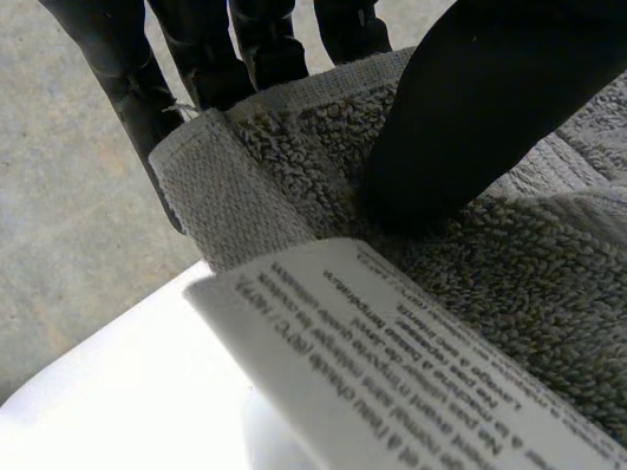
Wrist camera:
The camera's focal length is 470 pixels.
direct distance the surface at (73,384)–the surface at (156,396) (cm)	17
the surface at (21,36) camera depth (cm)	48
farther object (the surface at (156,396) | the surface at (13,263))	surface at (13,263)
